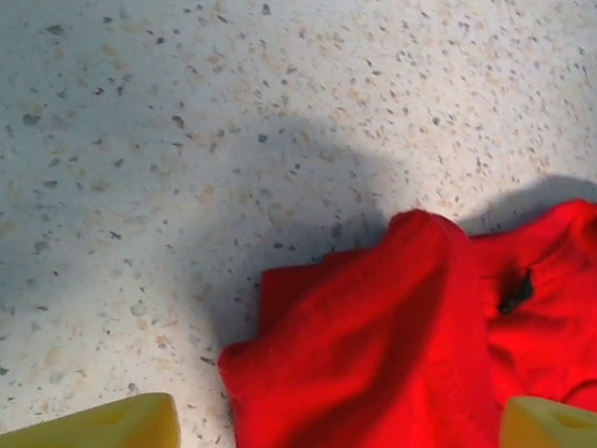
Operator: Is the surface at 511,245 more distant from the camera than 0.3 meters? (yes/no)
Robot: no
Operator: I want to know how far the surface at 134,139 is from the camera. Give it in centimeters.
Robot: 13.3 centimeters
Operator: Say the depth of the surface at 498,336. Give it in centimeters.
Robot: 17.6 centimeters
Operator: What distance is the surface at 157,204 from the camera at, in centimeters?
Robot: 13.5 centimeters
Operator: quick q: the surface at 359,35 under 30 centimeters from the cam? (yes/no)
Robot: yes
